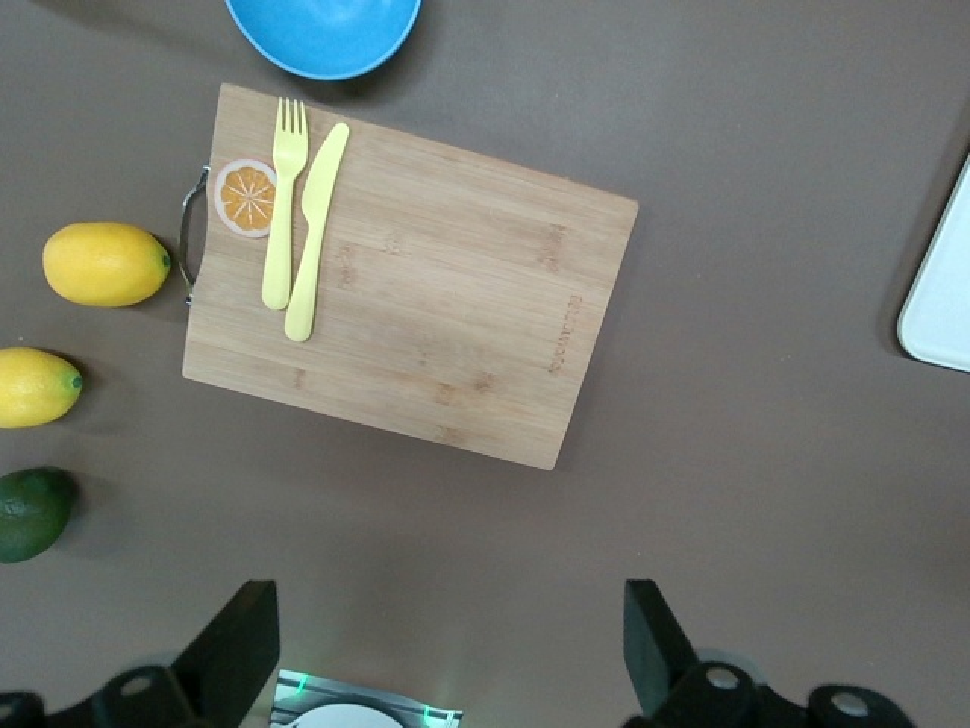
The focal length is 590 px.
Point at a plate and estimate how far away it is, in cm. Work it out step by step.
Location: (319, 38)
Edges: (249, 40), (403, 40)
Apparent span = 403 - 249 = 154 px
Actual span ≈ 10.3 cm
Distance from the camera = focal length · actual span / apparent span = 590 · 10.3 / 154 = 39.5 cm
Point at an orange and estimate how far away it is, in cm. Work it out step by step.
Location: (247, 181)
Edges: (239, 234), (248, 160)
Apparent span = √((248 - 239)² + (234 - 160)²) = 75 px
Actual span ≈ 5.6 cm
Distance from the camera = focal length · actual span / apparent span = 590 · 5.6 / 75 = 44.1 cm
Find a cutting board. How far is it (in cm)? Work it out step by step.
Location: (470, 266)
Edges: (206, 229), (595, 335)
Apparent span = √((595 - 206)² + (335 - 229)²) = 403 px
Actual span ≈ 32.1 cm
Distance from the camera = focal length · actual span / apparent span = 590 · 32.1 / 403 = 47.0 cm
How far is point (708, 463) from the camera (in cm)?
52.8
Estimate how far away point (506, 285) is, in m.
0.47
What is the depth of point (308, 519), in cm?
54.1
